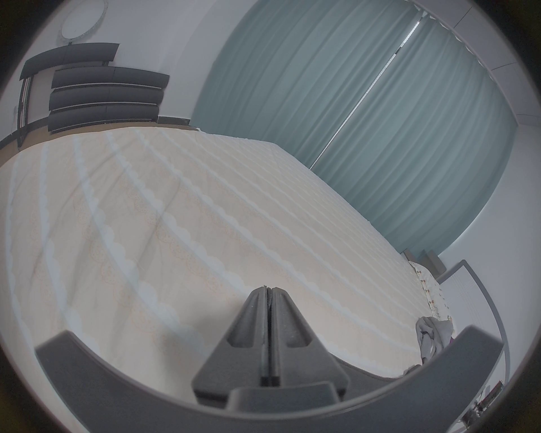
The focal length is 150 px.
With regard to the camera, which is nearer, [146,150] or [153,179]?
[153,179]

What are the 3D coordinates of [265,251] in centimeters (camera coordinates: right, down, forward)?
(-0.7, 5.5, 22.5)

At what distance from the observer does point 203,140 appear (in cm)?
41.6

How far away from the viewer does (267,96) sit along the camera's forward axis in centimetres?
115.1

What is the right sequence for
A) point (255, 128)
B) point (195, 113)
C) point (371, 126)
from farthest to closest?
point (195, 113)
point (255, 128)
point (371, 126)

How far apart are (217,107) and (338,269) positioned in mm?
1894

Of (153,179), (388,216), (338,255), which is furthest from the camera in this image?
(388,216)

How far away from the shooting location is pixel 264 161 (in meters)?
0.568

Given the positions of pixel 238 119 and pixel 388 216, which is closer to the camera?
pixel 388 216

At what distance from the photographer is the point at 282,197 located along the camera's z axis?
40.0cm

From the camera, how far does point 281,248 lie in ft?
0.815

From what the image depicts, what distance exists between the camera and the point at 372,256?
0.479m

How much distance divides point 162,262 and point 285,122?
1.420 m

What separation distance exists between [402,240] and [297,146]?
54.91 inches

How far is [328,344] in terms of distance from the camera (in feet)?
0.505

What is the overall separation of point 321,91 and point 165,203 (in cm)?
143.3

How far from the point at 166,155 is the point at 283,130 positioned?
48.25 inches

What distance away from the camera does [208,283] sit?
145mm

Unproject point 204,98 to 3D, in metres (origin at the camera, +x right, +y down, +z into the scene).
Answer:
(-0.792, -1.438, 1.390)

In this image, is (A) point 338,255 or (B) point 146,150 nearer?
(B) point 146,150

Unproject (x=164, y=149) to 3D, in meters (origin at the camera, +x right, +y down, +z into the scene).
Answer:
(-0.237, -0.152, 0.269)

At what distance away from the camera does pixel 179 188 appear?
0.218m

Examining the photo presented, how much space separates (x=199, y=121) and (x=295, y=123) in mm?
1248
